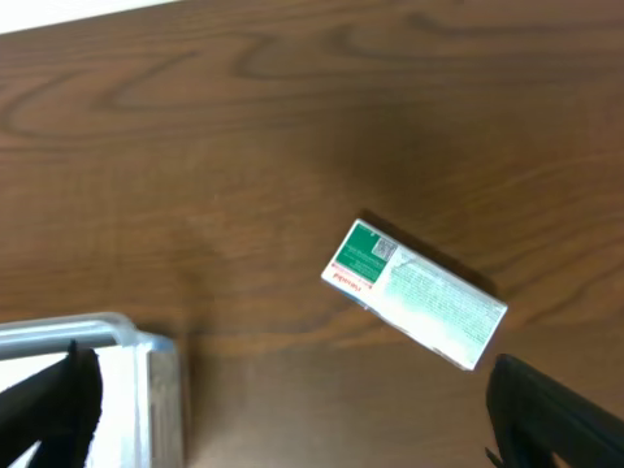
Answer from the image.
Out of the surface at (x=182, y=343) and the surface at (x=297, y=39), the one further from the camera is the surface at (x=297, y=39).
Between the surface at (x=182, y=343) and the surface at (x=352, y=399), the distance is 0.137m.
The surface at (x=73, y=213) sits 0.368m from the camera.
The photo places the surface at (x=308, y=406) at a depth of 0.308m.
The range offset of the surface at (x=479, y=38) beyond the surface at (x=352, y=399) is 0.067m.
